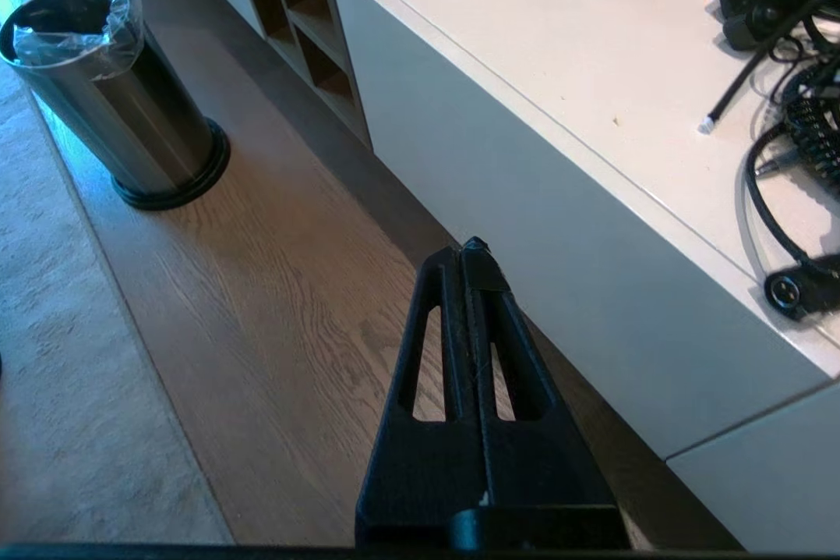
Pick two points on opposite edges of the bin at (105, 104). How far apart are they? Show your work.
Physical span: about 18.2 cm
Edge pixels: (74, 132), (164, 55)
Apparent span = sqrt((164 - 74)^2 + (132 - 55)^2) = 118 px
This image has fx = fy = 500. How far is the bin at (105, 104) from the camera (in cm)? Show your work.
Distance from the camera = focal length * physical span / apparent span = 500 * 18.2 / 118 = 77.1 cm
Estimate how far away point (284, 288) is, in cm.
81.7
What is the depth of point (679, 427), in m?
0.48
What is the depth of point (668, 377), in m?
0.44
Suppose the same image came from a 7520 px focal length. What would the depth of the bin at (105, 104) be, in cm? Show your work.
Distance from the camera = focal length * physical span / apparent span = 7520 * 18.2 / 118 = 1159.9 cm
